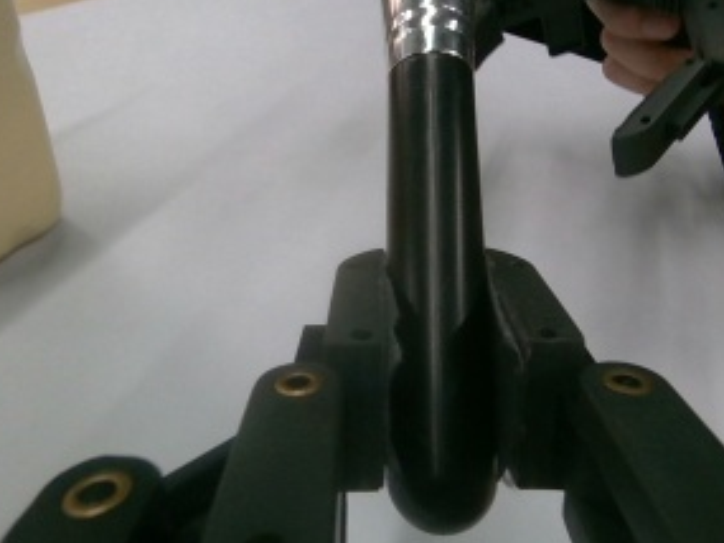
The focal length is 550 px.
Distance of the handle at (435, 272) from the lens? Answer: Approximately 3.7 inches.
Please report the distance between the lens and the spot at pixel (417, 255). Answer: I'd estimate 3.7 inches.
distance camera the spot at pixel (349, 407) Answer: 3.0 inches, roughly.
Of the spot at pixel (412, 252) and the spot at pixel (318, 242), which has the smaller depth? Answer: The spot at pixel (412, 252) sits closer.
